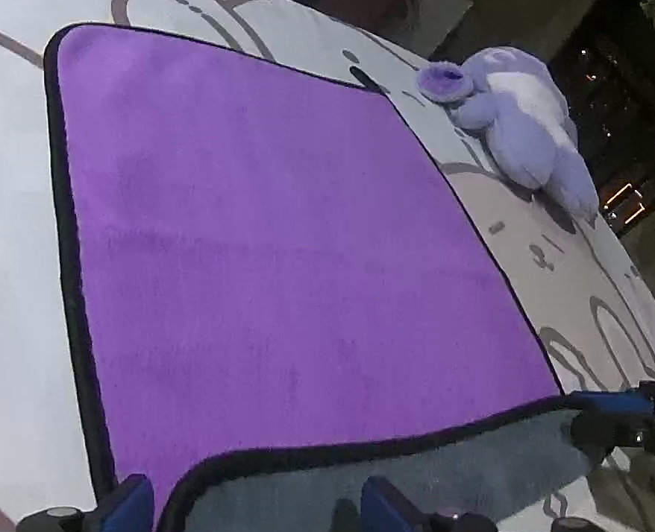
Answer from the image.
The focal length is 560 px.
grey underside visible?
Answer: Yes
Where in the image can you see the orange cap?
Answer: Not in the image
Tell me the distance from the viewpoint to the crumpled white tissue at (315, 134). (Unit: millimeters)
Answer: Can't see any crumpled white tissue
